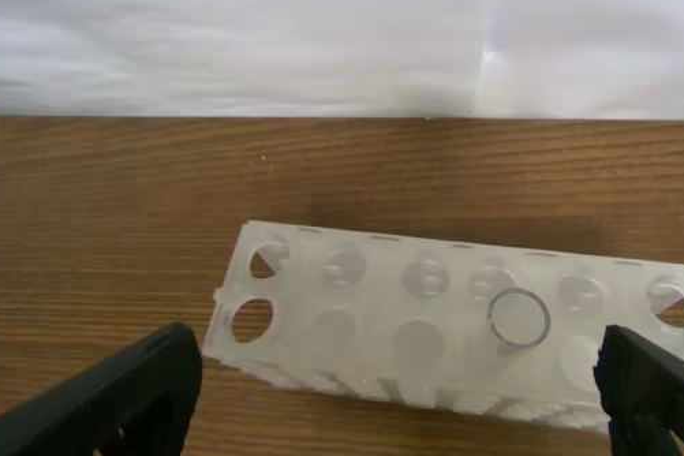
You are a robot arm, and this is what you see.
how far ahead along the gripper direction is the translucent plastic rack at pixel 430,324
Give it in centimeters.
4.6
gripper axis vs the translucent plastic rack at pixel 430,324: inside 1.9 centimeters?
no
